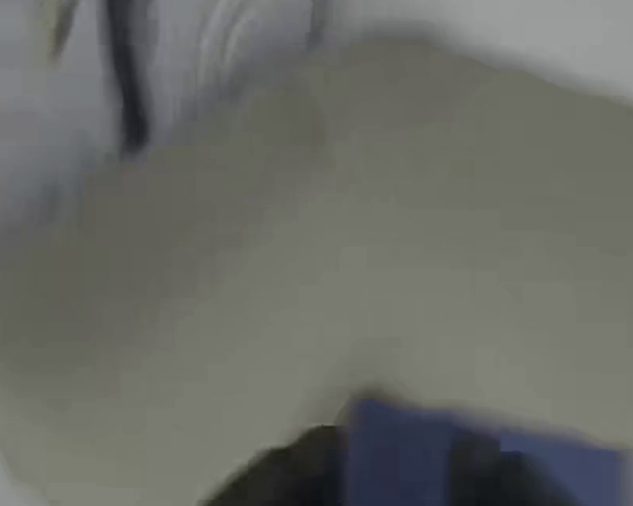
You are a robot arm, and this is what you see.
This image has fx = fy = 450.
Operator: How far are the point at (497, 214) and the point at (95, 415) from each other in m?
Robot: Roughly 0.490 metres
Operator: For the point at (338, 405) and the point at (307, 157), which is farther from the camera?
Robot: The point at (307, 157)
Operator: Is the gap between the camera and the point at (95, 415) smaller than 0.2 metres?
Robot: No
